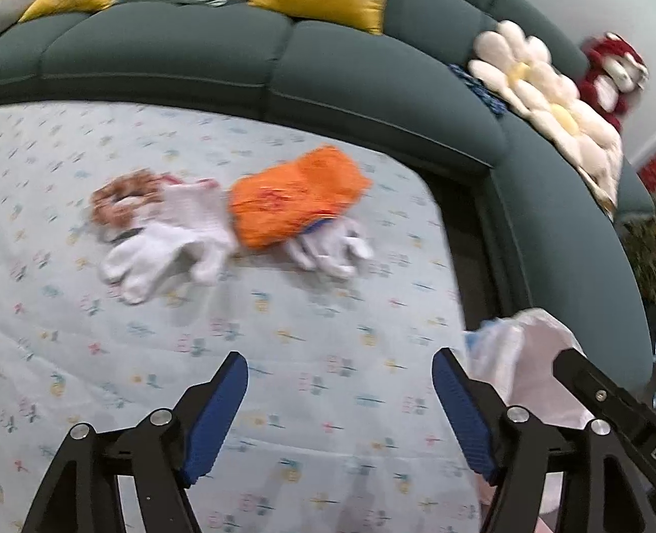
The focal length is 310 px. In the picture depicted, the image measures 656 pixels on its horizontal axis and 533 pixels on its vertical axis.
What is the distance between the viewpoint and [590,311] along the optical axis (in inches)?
20.92

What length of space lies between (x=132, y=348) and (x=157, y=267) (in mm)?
68

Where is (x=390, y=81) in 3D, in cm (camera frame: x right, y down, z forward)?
(15.6, -47.5, 68.7)

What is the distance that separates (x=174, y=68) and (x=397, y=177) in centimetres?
60.3

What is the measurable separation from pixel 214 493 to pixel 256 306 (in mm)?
156

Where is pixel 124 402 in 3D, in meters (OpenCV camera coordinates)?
(-0.153, 0.100, 0.179)

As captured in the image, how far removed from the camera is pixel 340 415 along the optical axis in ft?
0.753

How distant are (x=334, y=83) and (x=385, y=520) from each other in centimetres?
79.1

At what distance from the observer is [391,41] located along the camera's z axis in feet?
2.698

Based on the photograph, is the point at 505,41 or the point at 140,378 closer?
the point at 140,378

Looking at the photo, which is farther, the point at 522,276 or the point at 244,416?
the point at 522,276

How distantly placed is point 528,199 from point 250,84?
758mm

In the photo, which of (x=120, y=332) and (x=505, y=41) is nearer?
(x=120, y=332)

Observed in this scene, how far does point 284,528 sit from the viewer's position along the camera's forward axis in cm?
16.9

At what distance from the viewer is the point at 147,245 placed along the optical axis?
0.228m

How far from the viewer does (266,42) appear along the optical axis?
62.2 cm

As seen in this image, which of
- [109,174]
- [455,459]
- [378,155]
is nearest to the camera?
[455,459]

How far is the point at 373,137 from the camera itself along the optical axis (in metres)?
0.765

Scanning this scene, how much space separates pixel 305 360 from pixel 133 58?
793 millimetres

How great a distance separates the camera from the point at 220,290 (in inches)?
9.84

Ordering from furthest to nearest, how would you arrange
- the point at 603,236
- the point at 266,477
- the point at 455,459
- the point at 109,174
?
the point at 603,236
the point at 109,174
the point at 455,459
the point at 266,477

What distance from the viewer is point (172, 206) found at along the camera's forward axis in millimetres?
235

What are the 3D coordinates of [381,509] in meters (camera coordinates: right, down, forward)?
(0.042, 0.199, 0.195)
